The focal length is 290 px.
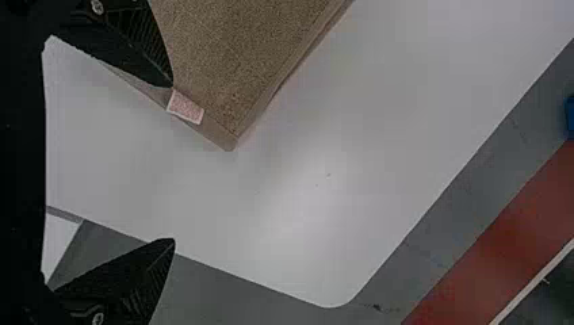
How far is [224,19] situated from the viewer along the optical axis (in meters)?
0.241

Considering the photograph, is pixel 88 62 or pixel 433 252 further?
pixel 433 252

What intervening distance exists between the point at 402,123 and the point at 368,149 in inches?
1.91

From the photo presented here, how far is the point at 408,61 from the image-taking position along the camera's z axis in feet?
1.009

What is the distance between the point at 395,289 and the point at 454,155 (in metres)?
1.606

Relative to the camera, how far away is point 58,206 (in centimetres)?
25.6

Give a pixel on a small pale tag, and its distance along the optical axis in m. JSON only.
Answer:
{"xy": [184, 106], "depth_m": 0.228}

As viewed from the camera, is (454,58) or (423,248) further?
(423,248)

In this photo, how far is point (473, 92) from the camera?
34.2 centimetres

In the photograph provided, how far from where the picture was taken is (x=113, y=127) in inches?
9.80

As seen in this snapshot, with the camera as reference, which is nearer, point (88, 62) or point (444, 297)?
point (88, 62)

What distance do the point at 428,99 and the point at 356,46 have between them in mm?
109

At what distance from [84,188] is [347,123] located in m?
0.257

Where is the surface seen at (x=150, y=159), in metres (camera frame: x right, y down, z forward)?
(-0.128, -0.002, 0.267)

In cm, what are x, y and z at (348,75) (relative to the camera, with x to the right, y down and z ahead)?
(5.7, -8.6, 29.5)

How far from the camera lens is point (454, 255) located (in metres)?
1.761

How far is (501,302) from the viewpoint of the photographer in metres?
2.152

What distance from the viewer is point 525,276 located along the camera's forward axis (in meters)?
2.110
